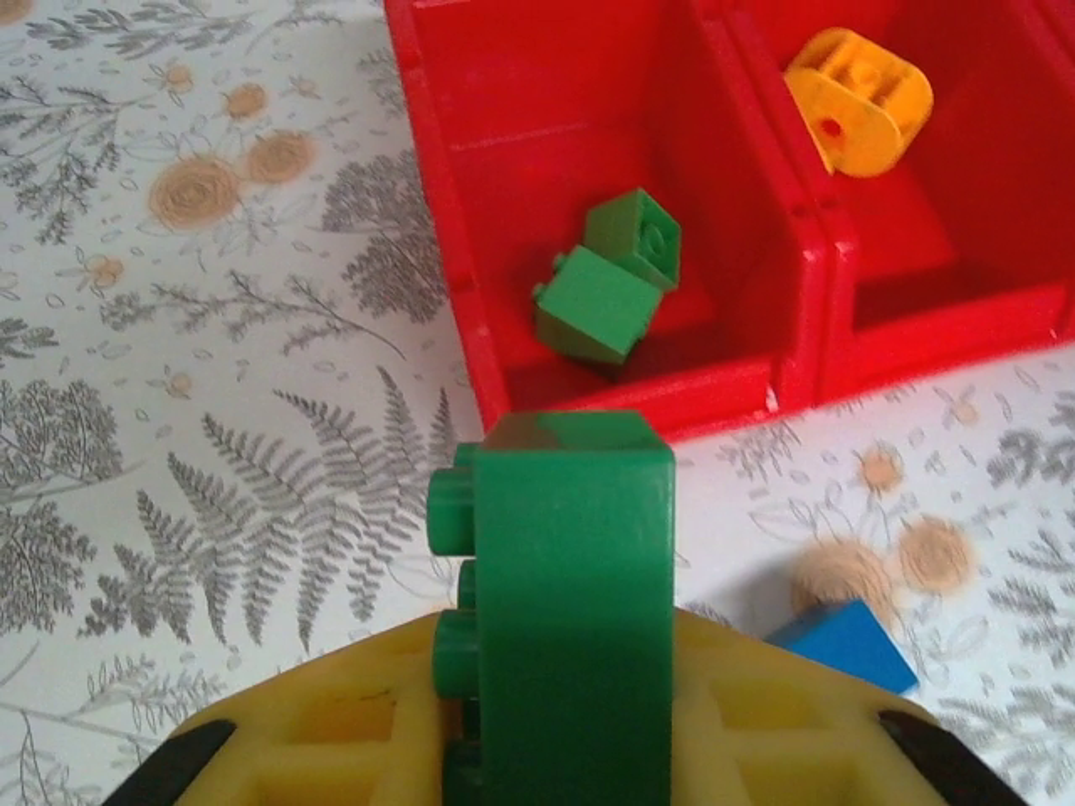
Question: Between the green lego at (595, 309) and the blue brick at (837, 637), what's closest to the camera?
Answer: The blue brick

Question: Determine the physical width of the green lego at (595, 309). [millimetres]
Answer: About 41 mm

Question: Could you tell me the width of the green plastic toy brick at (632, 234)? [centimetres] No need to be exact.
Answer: About 4 cm

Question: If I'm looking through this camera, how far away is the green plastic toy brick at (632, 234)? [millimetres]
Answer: About 260 mm

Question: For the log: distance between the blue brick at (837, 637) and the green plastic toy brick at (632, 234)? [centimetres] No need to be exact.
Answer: About 16 cm

